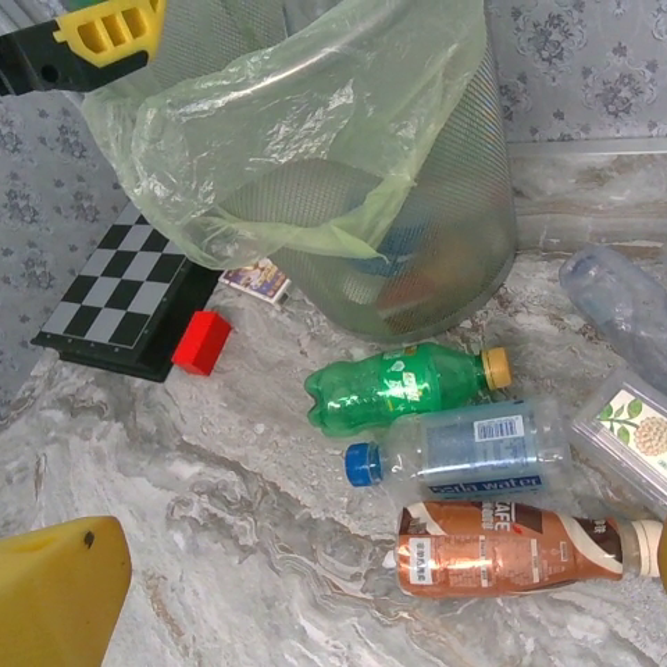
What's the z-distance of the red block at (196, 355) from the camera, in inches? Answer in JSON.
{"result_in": 21.1}
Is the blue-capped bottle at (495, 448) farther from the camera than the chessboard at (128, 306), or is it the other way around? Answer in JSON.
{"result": "chessboard"}
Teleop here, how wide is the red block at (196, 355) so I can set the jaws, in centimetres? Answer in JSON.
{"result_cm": 4.0}
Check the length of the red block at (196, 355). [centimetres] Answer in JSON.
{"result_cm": 6.3}
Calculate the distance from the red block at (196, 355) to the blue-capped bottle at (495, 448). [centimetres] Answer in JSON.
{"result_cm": 32.0}
